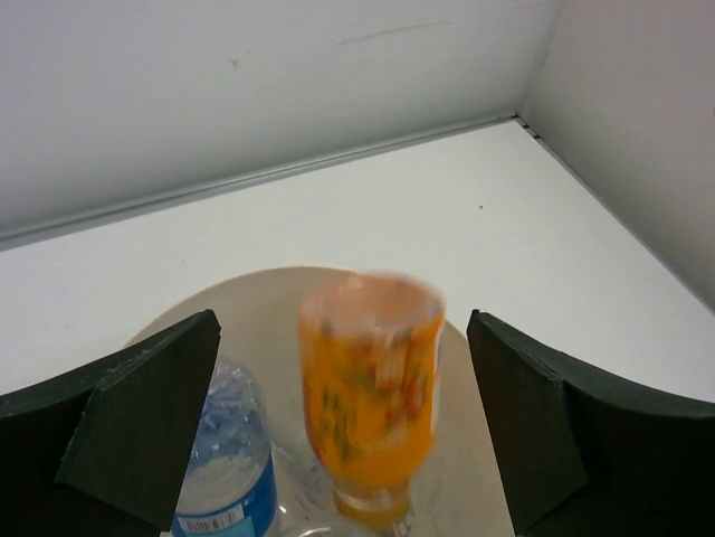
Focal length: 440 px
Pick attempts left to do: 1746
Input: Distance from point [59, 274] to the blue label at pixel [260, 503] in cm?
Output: 40.0 cm
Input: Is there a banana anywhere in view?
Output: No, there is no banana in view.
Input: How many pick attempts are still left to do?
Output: There are 1746 pick attempts left to do.
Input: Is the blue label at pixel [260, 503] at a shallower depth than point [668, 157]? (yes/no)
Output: yes
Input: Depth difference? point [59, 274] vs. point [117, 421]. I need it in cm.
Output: 39.5 cm
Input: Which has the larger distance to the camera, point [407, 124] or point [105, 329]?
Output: point [407, 124]
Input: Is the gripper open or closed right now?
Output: The gripper is open, with a wide gap between its two dark fingers.
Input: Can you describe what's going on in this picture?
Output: Two dark gripper fingers reach in over a round, pale container holding a blurry orange item and a clear plastic bottle with a blue label. The container sits on a white surface, with plain light-coloured walls meeting in a corner behind it.
